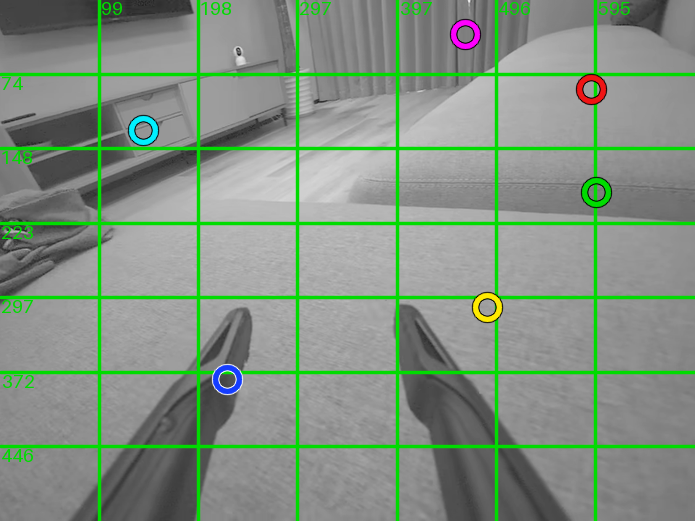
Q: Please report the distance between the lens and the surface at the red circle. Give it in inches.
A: 23.4 inches
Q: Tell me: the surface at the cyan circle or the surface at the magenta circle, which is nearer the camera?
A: the surface at the cyan circle
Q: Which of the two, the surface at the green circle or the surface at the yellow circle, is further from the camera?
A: the surface at the green circle
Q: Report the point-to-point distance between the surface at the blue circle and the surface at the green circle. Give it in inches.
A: 16.9 inches
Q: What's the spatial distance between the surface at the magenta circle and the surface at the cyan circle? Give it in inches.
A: 105.6 inches
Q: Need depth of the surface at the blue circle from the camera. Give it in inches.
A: 3.2 inches
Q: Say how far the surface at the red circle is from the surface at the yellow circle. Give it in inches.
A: 23.8 inches
